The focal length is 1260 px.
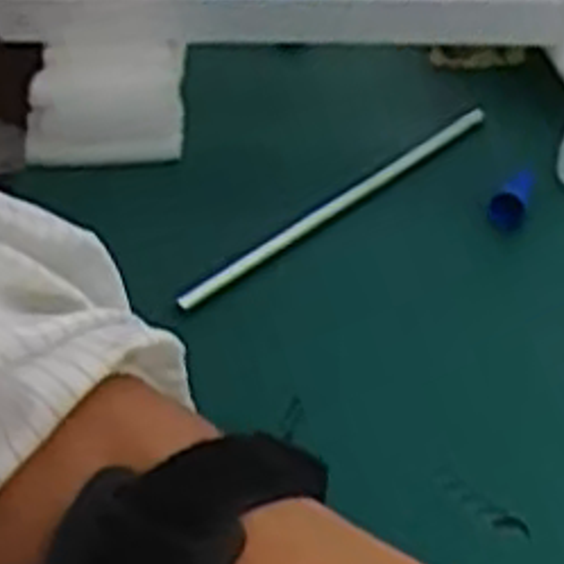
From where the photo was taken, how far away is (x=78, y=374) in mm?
265

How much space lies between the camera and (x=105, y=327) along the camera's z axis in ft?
0.92

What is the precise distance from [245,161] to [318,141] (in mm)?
41

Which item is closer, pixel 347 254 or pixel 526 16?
pixel 347 254

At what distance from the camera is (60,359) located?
268mm

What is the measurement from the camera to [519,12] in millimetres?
682

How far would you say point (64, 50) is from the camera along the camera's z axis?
2.376ft

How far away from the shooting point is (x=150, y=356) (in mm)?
300

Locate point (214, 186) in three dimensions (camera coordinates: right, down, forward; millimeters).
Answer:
(-35, -50, 676)

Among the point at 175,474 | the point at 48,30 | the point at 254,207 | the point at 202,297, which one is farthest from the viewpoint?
the point at 48,30

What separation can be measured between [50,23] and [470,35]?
0.23 meters

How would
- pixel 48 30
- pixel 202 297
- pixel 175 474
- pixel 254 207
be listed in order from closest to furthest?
pixel 175 474 < pixel 202 297 < pixel 254 207 < pixel 48 30

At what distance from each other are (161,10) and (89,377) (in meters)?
0.47

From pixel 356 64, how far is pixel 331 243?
149 mm

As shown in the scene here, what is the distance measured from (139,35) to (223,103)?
63 mm

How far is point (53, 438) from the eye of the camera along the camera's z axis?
26.2 centimetres

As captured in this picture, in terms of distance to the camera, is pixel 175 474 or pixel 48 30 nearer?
pixel 175 474

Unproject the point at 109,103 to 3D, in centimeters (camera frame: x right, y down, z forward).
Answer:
(-8.9, -9.3, 67.8)

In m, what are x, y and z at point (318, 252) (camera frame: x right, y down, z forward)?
(0.018, -0.014, 0.607)

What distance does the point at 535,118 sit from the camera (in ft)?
2.25

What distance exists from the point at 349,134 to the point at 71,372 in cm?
44.2

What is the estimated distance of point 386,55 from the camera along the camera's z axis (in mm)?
717

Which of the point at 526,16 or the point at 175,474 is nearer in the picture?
the point at 175,474
